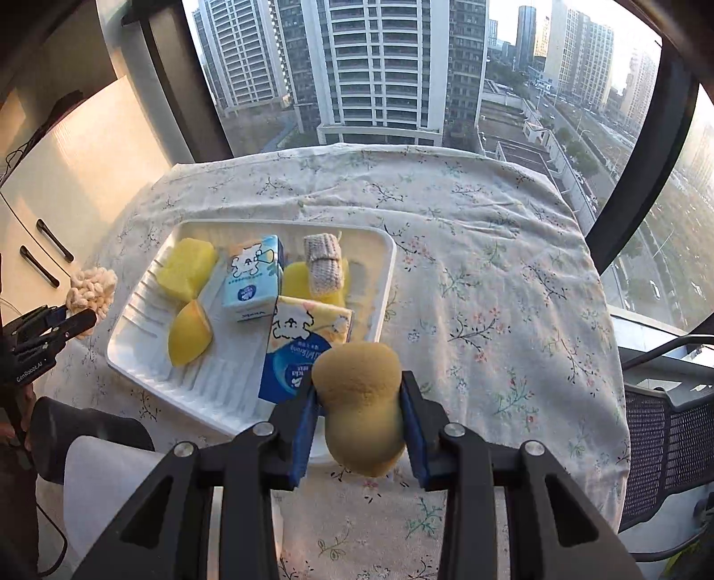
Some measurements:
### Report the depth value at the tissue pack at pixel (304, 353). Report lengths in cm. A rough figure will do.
approx. 17 cm

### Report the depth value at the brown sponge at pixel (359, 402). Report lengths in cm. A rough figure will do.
approx. 10 cm

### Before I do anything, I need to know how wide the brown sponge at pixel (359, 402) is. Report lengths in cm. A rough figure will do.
approx. 3 cm

